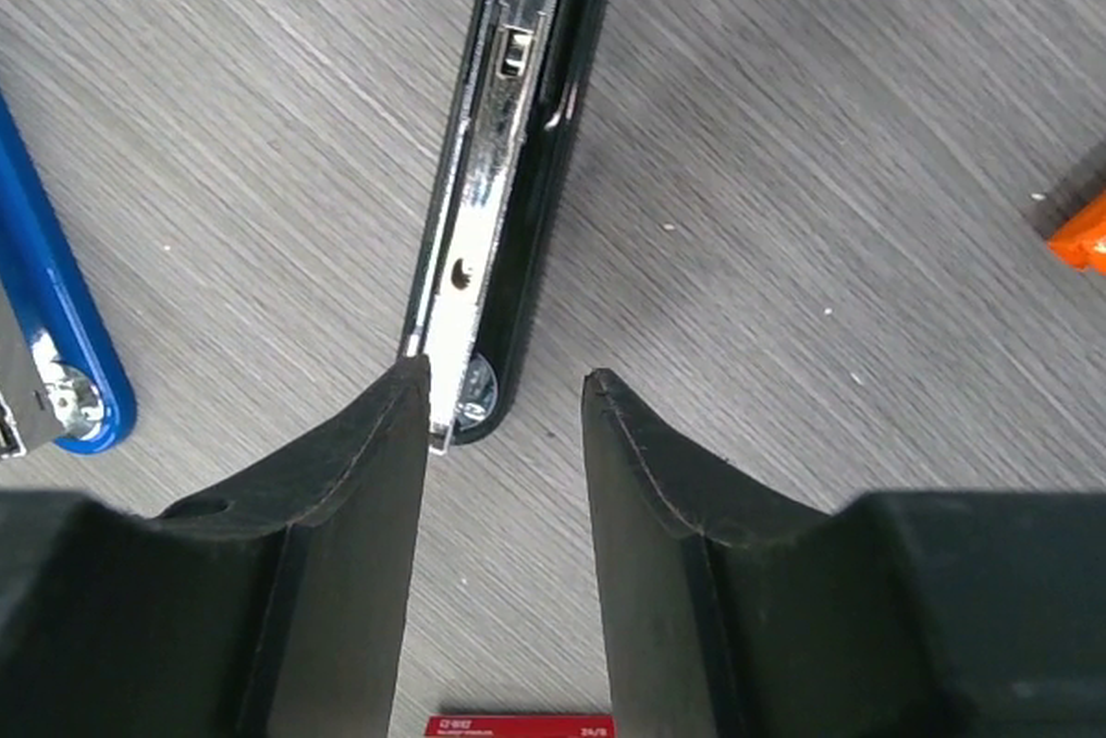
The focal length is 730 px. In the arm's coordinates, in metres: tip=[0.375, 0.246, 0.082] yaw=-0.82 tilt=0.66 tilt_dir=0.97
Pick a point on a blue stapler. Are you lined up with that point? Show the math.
Blue stapler: at (36, 376)
Where the gripper would land if lowered vertically: (544, 304)
Offset right in the image ~ -0.156 m
Offset up in the image ~ -0.025 m
Image right, in the arm's axes = (cos(yaw), sin(yaw)) = (cos(-0.82), sin(-0.82)) = (0.682, -0.731)
Image up, in the arm's axes = (-sin(yaw), cos(yaw)) = (0.731, 0.682)
Move = offset right * image right + offset up * image up = -0.156 * (0.682, -0.731) + (-0.025) * (0.731, 0.682) = (-0.125, 0.097) m
New position = tip + move = (0.375, 0.246) + (-0.125, 0.097) = (0.250, 0.343) m
Distance to move = sqrt((-0.125)**2 + 0.097**2) = 0.158 m
Lined up (within 0.02 m)? 0.158 >= 0.02, so no
